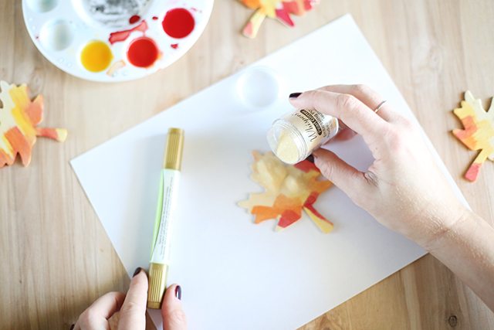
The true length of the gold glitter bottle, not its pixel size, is fifty-one millimetres.
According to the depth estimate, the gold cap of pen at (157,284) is five hundred fifty-two millimetres from the camera.
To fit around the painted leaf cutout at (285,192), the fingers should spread seventy-two millimetres.
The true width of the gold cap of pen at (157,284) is thirteen millimetres.
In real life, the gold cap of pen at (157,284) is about thirty-four millimetres long.
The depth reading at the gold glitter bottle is five hundred fifteen millimetres.
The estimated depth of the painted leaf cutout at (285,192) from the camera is five hundred seventy-two millimetres.
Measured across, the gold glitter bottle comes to thirty-two millimetres.
